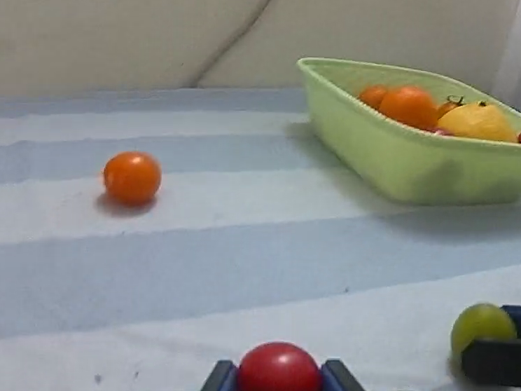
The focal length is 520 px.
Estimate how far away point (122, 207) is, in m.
0.269
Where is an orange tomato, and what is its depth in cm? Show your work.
Location: (131, 176)
Opposite edges: (102, 180), (161, 180)
Size in pixels = 161 - 102 = 59 px
Physical size ~ 3.2 cm
Depth = focal length * physical size / size in pixels = 520 * 3.2 / 59 = 28.2 cm
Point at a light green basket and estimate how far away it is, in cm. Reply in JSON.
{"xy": [420, 169], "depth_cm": 31.1}
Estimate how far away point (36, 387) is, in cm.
16.5
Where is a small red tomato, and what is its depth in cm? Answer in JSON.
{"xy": [278, 381], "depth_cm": 14.3}
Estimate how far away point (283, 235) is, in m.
0.274
